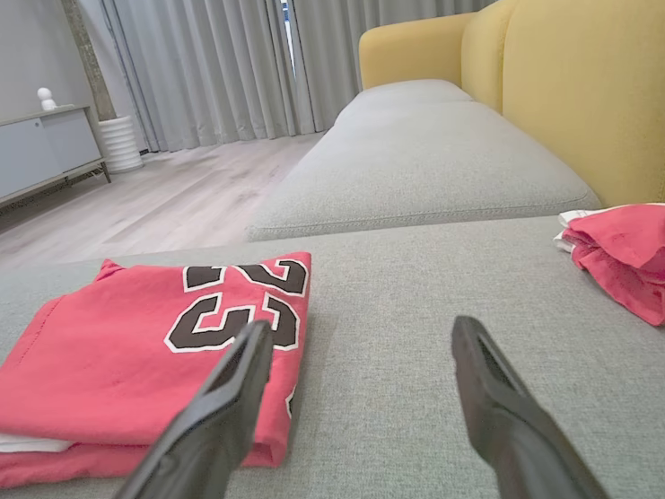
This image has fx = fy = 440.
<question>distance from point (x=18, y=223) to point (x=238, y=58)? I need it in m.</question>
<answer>Around 2.057 m</answer>
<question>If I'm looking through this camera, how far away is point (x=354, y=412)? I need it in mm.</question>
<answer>Around 226 mm</answer>
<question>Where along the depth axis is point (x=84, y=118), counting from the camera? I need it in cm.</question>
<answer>Around 290.5 cm</answer>
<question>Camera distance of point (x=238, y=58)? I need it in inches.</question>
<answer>Around 144.0 in</answer>
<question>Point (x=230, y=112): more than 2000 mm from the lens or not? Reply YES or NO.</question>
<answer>YES</answer>
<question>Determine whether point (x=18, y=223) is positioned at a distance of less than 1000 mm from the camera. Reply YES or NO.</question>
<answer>NO</answer>
